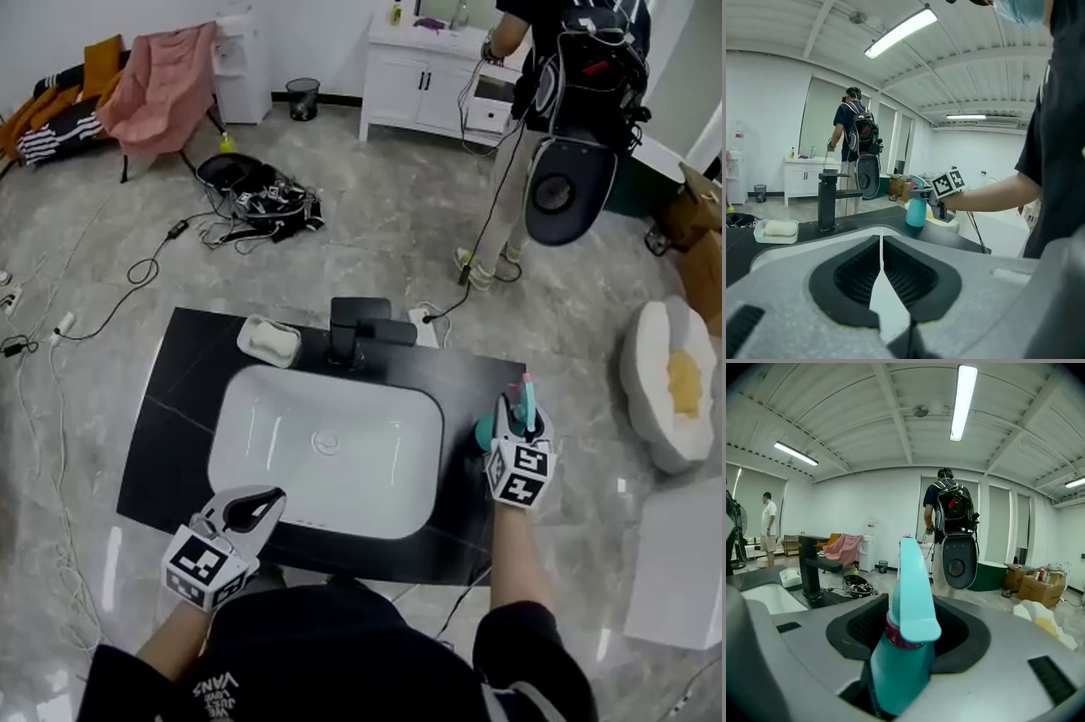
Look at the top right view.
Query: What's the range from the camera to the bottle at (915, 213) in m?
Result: 0.50
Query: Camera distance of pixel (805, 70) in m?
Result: 1.42
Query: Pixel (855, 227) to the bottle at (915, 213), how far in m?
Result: 0.24
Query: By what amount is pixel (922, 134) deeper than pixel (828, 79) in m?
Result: 2.82
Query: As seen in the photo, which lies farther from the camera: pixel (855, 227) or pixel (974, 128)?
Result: pixel (974, 128)
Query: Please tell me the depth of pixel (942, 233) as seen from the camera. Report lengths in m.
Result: 0.48
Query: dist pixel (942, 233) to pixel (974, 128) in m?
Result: 4.64
